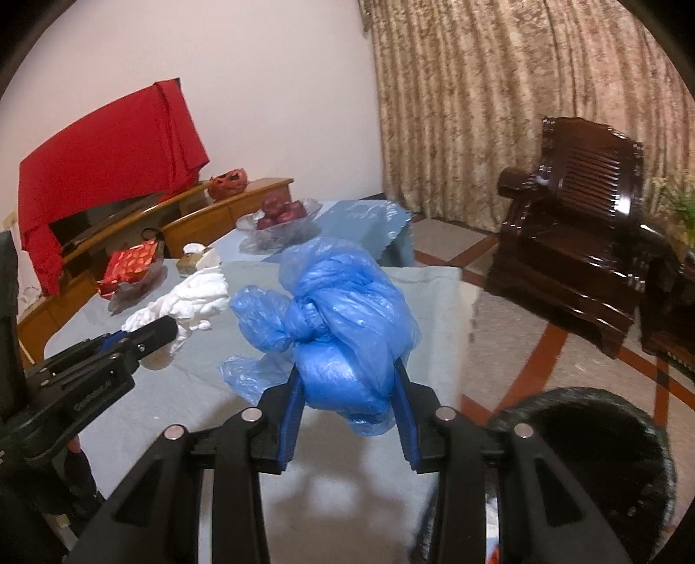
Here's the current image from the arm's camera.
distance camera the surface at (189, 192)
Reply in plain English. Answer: About 3.7 feet.
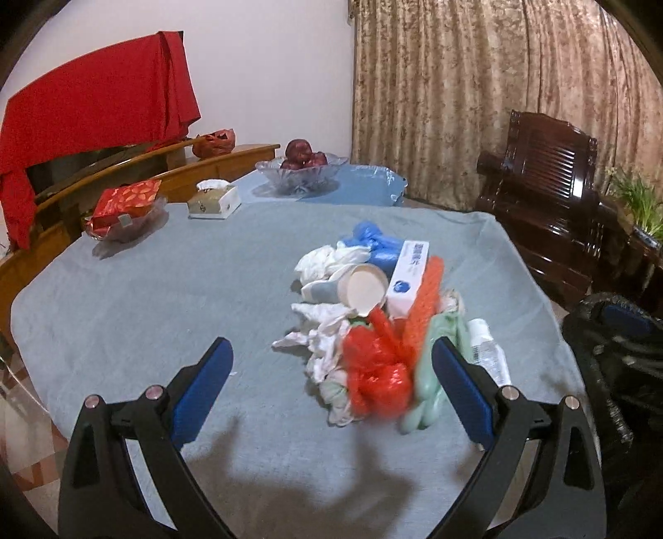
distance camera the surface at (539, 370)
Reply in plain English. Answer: About 0.6 feet.
